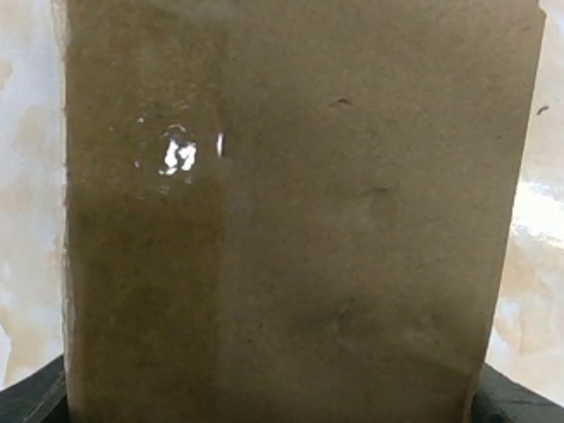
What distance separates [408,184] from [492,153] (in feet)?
0.04

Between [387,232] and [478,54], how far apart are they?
0.03 meters

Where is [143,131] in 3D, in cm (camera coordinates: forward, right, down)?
(8.7, -1.8, -1.0)

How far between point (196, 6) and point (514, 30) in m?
0.04

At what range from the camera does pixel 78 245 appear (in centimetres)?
9.0

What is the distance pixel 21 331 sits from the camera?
0.21 metres

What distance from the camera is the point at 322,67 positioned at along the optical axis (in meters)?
0.09

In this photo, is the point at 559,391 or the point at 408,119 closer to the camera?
the point at 408,119

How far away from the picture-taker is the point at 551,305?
19.4cm

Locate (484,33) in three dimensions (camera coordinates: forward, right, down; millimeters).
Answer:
(85, 25, -22)

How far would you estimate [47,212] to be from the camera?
0.671 ft

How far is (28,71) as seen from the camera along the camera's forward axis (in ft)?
0.64

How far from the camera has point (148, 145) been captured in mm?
87

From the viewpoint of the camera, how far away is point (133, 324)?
92 mm

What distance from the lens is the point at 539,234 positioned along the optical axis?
0.624ft

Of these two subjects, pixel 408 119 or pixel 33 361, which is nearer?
pixel 408 119

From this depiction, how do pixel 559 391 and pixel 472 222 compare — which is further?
pixel 559 391

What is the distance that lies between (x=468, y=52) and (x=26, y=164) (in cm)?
15.4

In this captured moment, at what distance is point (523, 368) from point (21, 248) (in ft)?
0.52

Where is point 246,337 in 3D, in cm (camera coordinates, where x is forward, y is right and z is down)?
(9.3, -0.5, 1.8)

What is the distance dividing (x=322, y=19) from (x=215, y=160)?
0.072 feet
